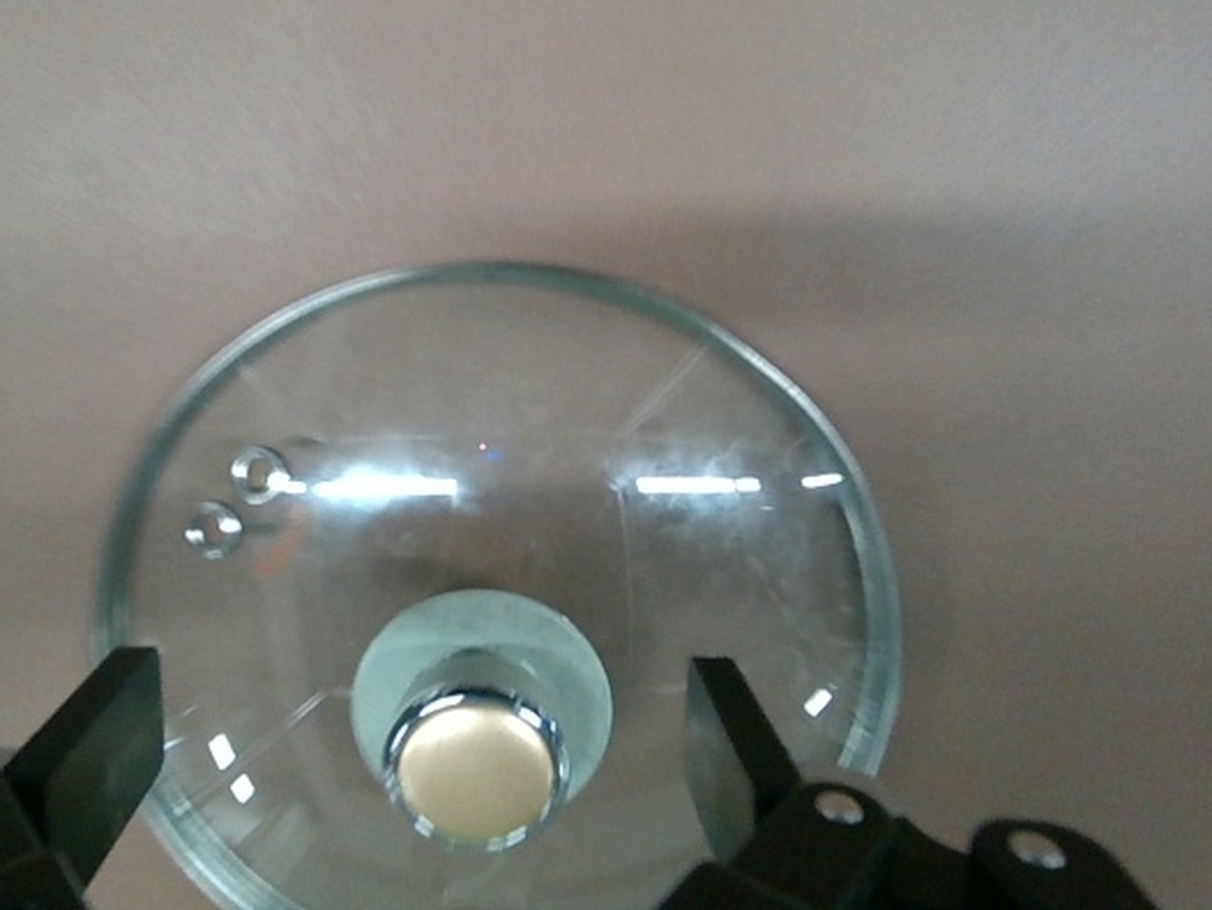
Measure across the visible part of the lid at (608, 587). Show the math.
Actual size ≈ 24.0 cm
Edge pixels: (102, 587), (895, 587)
Size in the image = 895 - 102 = 793 px
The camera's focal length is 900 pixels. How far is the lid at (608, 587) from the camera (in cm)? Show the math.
Depth = focal length × actual size / size in the image = 900 × 24.0 / 793 = 27.2 cm
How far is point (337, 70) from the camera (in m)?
0.25
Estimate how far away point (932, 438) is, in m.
0.26
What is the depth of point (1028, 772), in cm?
27.8
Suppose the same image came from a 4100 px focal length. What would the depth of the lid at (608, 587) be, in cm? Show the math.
Depth = focal length × actual size / size in the image = 4100 × 24.0 / 793 = 124.1 cm
